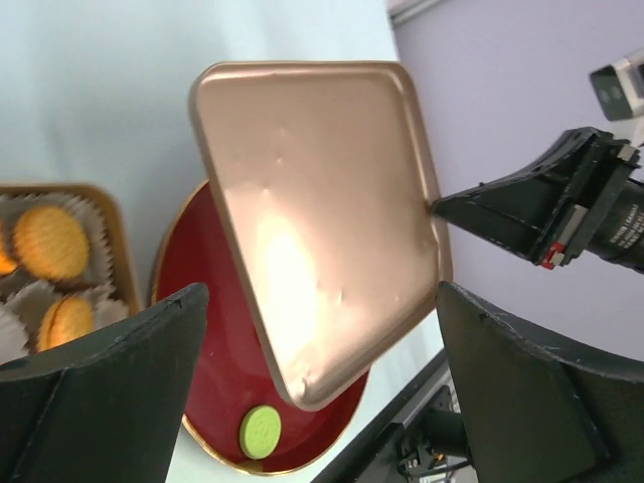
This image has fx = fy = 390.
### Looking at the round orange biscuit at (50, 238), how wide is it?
4.3 centimetres

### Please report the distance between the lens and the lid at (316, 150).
24.2 centimetres

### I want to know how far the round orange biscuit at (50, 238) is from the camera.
22.9 centimetres

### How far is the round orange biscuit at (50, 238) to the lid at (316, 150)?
16.6 centimetres

